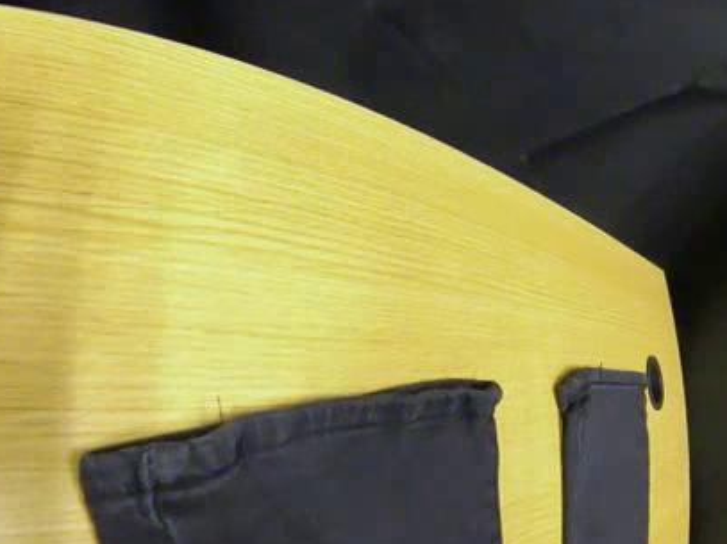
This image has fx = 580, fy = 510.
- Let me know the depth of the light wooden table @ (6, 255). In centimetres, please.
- 13.4 cm
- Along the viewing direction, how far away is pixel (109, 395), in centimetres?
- 14.2 cm
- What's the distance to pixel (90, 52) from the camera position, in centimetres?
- 17.6 cm
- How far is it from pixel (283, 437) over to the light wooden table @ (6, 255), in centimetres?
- 10.5 cm
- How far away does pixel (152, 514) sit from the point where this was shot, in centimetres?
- 13.3 cm
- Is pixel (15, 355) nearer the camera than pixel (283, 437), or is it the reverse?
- pixel (15, 355)
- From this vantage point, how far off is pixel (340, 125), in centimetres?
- 25.6 cm
